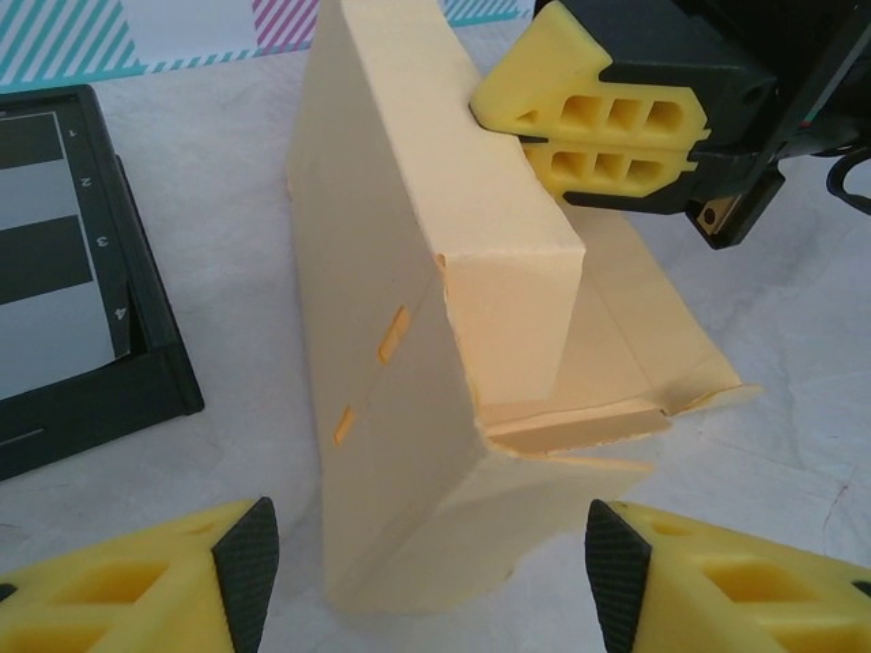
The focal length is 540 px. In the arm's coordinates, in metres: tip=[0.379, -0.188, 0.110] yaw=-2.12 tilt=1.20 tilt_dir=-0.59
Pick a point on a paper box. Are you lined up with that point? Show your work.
Paper box: pixel (494, 332)
Where the gripper would land, going straight down: (398, 648)
Error right in the picture ≈ 0.017 m
Error up in the picture ≈ 0.051 m
Picture right, in the arm's axes = (cos(yaw), sin(yaw)) = (cos(-2.12), sin(-2.12)) = (-0.522, -0.853)
Picture up, in the arm's axes = (-sin(yaw), cos(yaw)) = (0.853, -0.522)
Move = error right × picture right + error up × picture up = 0.017 × (-0.522, -0.853) + 0.051 × (0.853, -0.522) = (0.035, -0.041) m
Goal = tip + move = (0.379, -0.188) + (0.035, -0.041) = (0.414, -0.229) m
Distance to move = √(0.035² + (-0.041)²) = 0.054 m
Lined up (within 0.02 m)? 0.054 ≥ 0.02, so no
